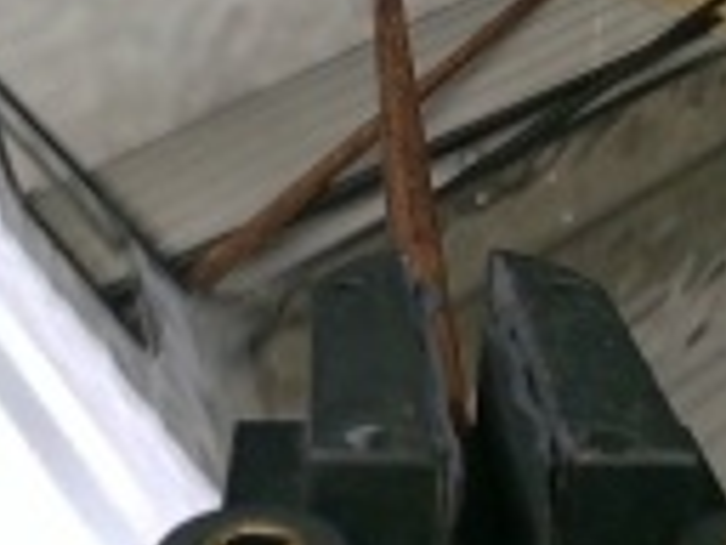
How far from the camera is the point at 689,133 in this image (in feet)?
0.988

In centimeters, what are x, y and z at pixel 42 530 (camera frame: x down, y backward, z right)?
(6.2, -29.3, -7.7)

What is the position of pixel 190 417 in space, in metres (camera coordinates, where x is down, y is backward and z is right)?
(0.033, -0.286, -0.040)

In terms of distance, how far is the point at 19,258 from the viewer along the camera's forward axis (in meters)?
0.363

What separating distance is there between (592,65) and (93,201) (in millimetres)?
210

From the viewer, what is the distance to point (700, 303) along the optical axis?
0.302 m

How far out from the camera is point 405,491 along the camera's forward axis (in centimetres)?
7.3

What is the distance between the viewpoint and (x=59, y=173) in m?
0.279

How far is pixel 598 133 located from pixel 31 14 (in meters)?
0.169

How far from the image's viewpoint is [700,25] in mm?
426

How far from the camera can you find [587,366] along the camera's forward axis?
8.3 cm

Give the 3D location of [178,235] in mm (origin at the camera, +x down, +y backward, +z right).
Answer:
(-11, -366, -55)

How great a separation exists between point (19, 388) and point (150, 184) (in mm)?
85

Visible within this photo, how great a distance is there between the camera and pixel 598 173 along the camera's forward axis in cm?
28.4

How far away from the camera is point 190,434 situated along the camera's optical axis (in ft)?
0.960
